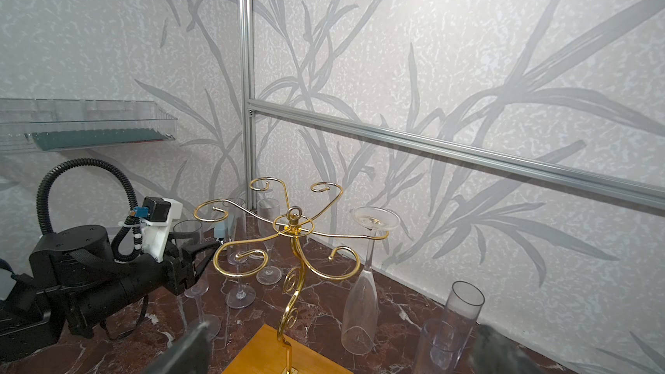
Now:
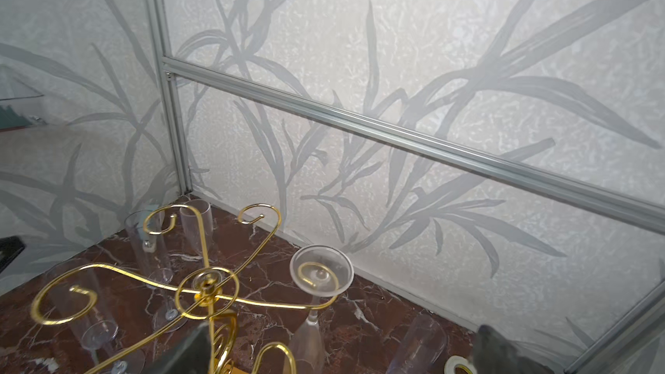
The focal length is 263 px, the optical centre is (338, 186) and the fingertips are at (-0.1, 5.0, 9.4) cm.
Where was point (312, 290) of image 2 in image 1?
[369, 228]
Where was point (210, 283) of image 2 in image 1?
[295, 215]
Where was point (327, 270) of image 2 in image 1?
[380, 220]
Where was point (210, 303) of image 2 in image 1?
[295, 232]
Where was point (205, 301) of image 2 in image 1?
[292, 230]
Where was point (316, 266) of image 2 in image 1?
[370, 218]
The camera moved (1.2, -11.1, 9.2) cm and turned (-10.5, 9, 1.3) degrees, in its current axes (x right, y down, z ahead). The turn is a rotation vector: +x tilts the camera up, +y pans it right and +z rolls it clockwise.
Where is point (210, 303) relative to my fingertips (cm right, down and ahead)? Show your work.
Same point in image 1: (295, 232)
Lens distortion: small
Without the rotation = (295, 232) rotated by (10.5, -9, -1.3) degrees = (253, 186)
Parallax in y = 186 - 303 = -117 px
Pixels from centre = 186 - 186 = 0 px
Depth = (focal length × move down - pixels from centre × move ahead) / parallax = (263 × (-11.1) - 0 × 9.2) / (-117) = (-2919.3 - 0) / (-117) = -2919.3 / (-117) = 25.0 cm
Right of the camera ≈ -12.2 cm
Down from the camera ≈ 10.4 cm
From the fingertips = (right, down, depth) - fingertips = (-12.2, 10.4, 25.0) - (-0.1, 5.0, 9.4) = (-12.1, 5.4, 15.6) cm
Between the fingers? no
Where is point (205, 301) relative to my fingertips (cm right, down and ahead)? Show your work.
Same point in image 1: (292, 230)
Lens distortion: small
Without the rotation = (292, 230) rotated by (10.5, -9, -1.3) degrees = (249, 184)
Parallax in y = 184 - 301 = -117 px
Pixels from centre = 184 - 186 = -2 px
Depth = (focal length × move down - pixels from centre × move ahead) / parallax = (263 × (-11.1) - (-2) × 9.2) / (-117) = (-2919.3 - (-18.4)) / (-117) = -2900.9 / (-117) = 24.8 cm
Right of the camera ≈ -12.5 cm
Down from the camera ≈ 10.2 cm
From the fingertips = (right, down, depth) - fingertips = (-12.5, 10.2, 24.8) - (-0.1, 5.0, 9.4) = (-12.4, 5.2, 15.4) cm
Between the fingers? no
